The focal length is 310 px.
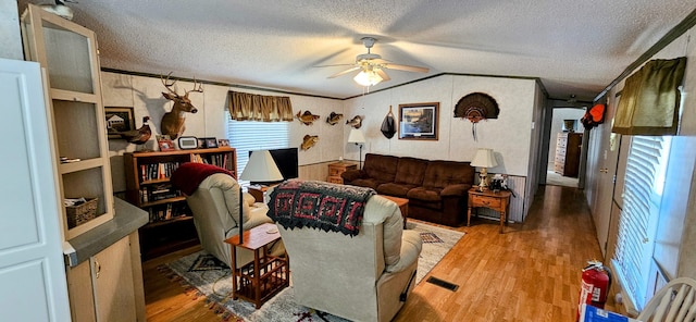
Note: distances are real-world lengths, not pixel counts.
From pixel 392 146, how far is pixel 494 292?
3.60 metres

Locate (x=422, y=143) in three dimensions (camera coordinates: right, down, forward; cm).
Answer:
(137, -33, 566)

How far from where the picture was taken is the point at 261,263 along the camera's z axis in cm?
295

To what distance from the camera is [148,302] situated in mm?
2609

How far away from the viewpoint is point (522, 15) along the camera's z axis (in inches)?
83.4

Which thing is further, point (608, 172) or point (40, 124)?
point (608, 172)

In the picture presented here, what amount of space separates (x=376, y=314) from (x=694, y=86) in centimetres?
221

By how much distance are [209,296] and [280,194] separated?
1.36m

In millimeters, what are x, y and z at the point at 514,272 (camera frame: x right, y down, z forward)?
(1752, 1170, 3223)

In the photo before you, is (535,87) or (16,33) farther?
(535,87)

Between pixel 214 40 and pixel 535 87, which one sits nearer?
pixel 214 40

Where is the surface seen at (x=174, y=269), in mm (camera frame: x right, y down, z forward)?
(-1803, 1125, 3191)

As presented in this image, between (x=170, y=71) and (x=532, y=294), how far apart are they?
456 cm

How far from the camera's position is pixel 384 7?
220cm

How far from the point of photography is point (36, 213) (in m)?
1.30

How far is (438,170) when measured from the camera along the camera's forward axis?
5246 mm

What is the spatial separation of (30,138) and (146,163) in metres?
2.66

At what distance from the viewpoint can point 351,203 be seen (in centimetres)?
192

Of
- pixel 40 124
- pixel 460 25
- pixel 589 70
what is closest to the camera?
pixel 40 124

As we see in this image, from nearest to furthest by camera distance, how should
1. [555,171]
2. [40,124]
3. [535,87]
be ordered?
[40,124] → [535,87] → [555,171]

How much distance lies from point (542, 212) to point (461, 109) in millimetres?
2363

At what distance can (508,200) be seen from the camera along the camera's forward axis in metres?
4.61

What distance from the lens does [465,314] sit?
2504 mm
